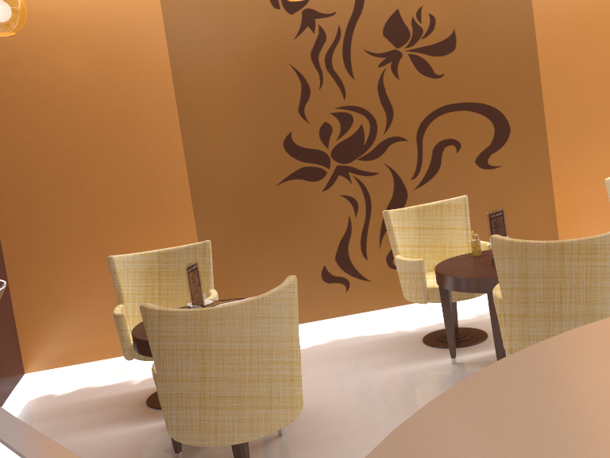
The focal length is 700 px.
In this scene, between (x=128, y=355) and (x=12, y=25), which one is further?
(x=128, y=355)

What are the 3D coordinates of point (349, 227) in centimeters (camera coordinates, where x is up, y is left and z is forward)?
(1, -37, 592)

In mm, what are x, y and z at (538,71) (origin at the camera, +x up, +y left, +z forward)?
(1348, -2006, 6056)

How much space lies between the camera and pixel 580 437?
1184mm

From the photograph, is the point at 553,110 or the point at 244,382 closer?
the point at 244,382

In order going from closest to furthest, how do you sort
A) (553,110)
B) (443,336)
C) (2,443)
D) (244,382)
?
(2,443)
(244,382)
(443,336)
(553,110)

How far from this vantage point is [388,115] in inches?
231

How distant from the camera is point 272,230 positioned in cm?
581

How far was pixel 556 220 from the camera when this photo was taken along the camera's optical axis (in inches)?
245

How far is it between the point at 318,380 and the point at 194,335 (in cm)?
197

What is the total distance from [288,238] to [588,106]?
286 centimetres

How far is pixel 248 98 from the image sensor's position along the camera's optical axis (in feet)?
18.6

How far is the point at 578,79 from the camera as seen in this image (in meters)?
6.12

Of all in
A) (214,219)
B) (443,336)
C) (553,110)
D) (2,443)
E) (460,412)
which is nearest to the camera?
(2,443)

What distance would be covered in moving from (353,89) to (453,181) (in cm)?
116

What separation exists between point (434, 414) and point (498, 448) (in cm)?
18

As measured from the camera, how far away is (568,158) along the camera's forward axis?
244 inches

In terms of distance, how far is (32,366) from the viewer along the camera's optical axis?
18.4ft

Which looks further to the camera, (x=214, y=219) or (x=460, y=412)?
(x=214, y=219)

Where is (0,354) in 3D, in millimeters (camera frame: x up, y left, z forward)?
(-896, 2184, 5028)

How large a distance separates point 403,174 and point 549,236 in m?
1.43

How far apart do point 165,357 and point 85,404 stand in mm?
2212

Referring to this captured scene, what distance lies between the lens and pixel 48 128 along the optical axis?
17.8ft
